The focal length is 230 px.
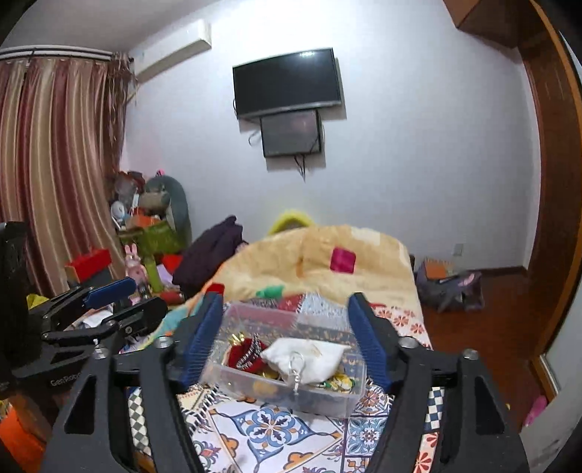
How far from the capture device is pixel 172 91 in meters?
1.525

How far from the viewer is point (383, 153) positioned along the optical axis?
53.95 inches

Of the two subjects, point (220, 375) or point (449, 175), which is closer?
point (220, 375)

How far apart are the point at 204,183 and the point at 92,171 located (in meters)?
1.045

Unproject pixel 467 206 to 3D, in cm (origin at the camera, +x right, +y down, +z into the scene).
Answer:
(129.0, -22.4, 131.5)

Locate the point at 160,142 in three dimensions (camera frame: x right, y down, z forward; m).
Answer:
(-1.154, -0.848, 1.698)

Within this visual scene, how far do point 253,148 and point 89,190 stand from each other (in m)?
1.394

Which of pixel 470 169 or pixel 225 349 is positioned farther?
pixel 470 169

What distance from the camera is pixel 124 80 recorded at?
4.833 feet

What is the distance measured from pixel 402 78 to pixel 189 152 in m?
1.715

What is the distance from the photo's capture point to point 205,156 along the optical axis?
65.14 inches

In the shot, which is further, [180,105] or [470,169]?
[180,105]

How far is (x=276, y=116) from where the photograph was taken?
4.521 ft

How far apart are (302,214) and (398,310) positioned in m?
1.151

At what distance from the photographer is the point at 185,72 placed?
4.752ft

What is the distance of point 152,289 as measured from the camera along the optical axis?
105.1cm

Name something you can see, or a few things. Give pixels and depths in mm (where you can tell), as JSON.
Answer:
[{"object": "clear plastic box", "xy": [320, 401]}, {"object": "white drawstring pouch", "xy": [309, 359], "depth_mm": 262}, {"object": "folded yellow quilt", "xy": [320, 257], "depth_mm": 790}]

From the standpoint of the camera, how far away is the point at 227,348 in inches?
15.05
